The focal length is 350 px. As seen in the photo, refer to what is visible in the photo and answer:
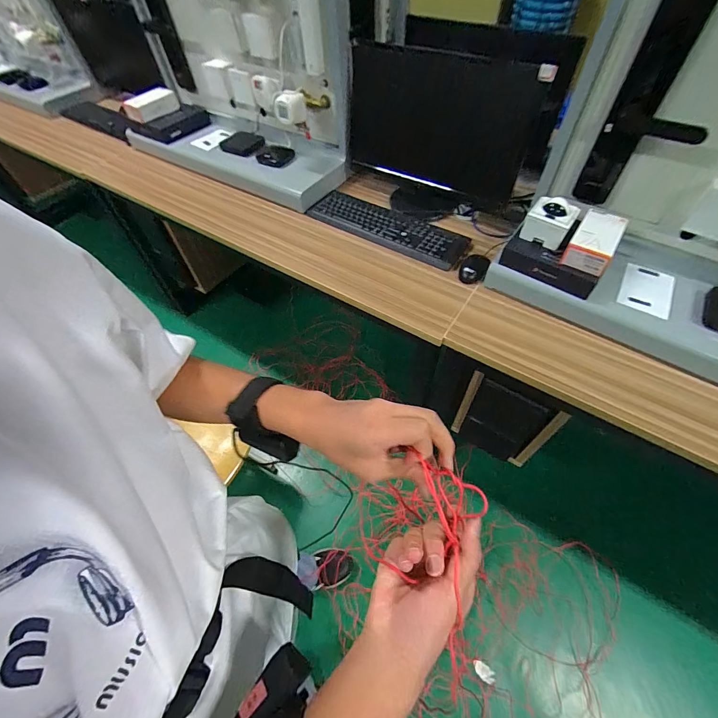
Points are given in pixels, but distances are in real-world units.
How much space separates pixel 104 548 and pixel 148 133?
153.6cm

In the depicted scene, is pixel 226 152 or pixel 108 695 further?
pixel 226 152

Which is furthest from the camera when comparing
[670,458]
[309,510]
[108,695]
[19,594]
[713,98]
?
[309,510]

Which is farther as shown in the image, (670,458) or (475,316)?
(670,458)

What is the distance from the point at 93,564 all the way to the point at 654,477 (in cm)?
133.4

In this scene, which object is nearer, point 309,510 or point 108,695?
point 108,695

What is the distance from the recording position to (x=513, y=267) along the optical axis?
0.794m

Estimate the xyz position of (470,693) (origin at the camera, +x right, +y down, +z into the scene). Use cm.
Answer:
(31.0, 91.3, 98.1)

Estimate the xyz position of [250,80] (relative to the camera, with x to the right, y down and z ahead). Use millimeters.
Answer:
(-325, -845, 1036)

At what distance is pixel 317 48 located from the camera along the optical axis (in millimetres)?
921

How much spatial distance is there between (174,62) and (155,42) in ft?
0.273

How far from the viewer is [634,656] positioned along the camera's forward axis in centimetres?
113.0

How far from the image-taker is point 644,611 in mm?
1173

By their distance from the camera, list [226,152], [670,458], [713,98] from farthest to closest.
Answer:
1. [226,152]
2. [670,458]
3. [713,98]

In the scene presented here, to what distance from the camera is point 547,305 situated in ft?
2.585

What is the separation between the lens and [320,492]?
1.360 metres

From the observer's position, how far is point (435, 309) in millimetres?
821

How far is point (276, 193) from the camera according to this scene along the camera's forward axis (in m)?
1.079

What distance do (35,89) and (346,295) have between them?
199.4 centimetres

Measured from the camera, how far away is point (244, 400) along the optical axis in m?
0.354

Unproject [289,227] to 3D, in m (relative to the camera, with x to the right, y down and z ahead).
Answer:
(-0.205, -0.395, 1.034)

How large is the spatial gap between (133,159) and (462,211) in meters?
1.294

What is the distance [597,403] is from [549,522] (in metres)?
0.776
